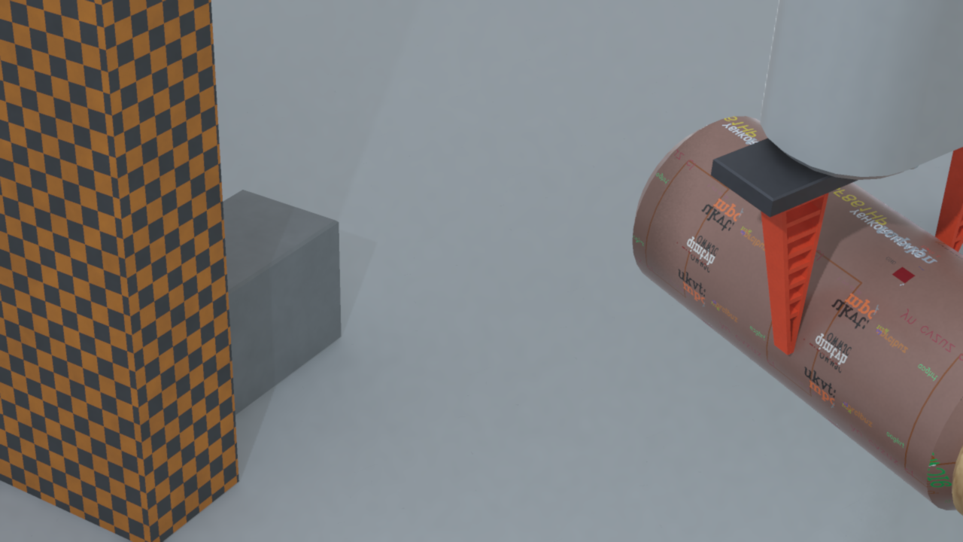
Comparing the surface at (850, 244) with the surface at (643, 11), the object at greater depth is the surface at (643, 11).
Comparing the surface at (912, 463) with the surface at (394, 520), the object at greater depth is the surface at (394, 520).
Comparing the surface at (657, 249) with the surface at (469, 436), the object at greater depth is the surface at (469, 436).
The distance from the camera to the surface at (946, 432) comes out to forty-seven centimetres.
